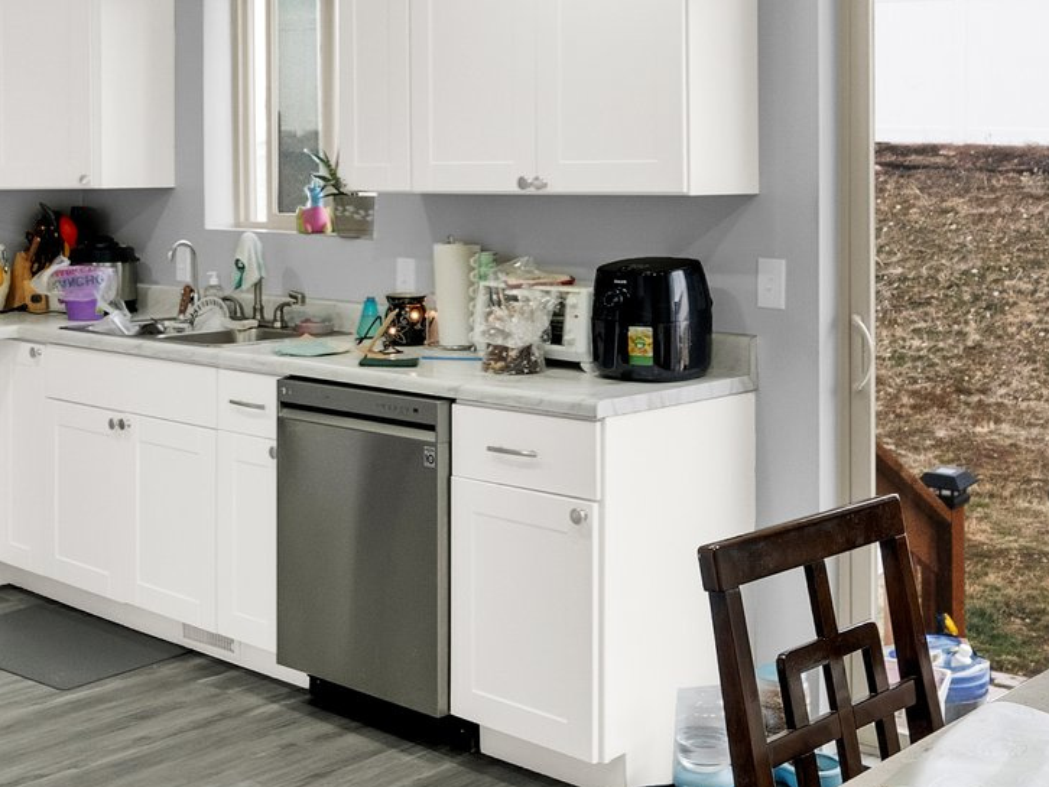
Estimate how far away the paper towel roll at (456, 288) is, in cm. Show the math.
Edges: (457, 241), (455, 348)
Real size ≈ 31.4 cm
Apparent size = √((457 - 455)² + (348 - 241)²) = 107 px
Focal length ≈ 1520 px
Distance = focal length × real size / apparent size = 1520 × 31.4 / 107 = 446.1 cm
